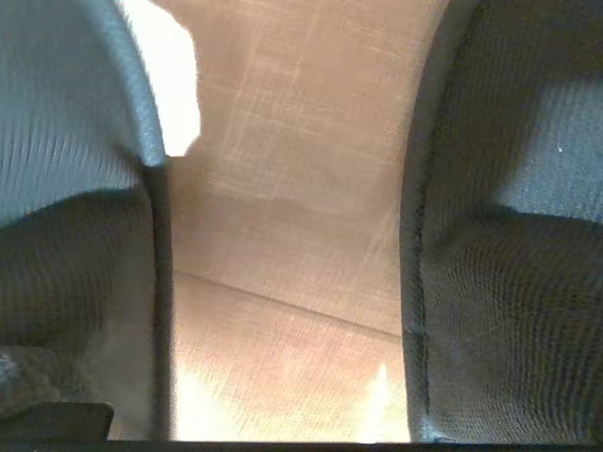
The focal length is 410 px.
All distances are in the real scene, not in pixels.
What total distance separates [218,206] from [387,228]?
49 millimetres

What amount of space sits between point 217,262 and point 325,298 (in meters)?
0.037

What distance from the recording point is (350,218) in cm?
12.1

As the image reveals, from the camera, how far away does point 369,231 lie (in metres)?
0.122

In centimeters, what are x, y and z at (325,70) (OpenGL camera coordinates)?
(0.6, 3.9, -10.3)

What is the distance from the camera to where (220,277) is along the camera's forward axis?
128 millimetres

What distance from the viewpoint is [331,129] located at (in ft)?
0.360

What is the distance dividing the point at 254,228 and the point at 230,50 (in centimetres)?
4.9

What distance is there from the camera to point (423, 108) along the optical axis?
100 millimetres

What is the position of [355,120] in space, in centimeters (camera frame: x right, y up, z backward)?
(1.4, 2.8, -10.9)

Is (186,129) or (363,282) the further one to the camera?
(363,282)

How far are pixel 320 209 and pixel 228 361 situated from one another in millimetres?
63

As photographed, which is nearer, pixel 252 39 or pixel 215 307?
pixel 252 39

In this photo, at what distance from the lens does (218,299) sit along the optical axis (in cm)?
12.8

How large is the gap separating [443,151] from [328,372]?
0.084 m

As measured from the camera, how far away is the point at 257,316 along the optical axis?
0.132 metres

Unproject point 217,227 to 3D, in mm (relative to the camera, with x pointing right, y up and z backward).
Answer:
(-25, 0, -120)

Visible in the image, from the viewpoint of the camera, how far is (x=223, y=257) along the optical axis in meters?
0.123

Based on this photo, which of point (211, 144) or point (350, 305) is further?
point (350, 305)

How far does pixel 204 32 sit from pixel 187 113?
0.067 feet

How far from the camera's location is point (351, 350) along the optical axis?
0.456 feet
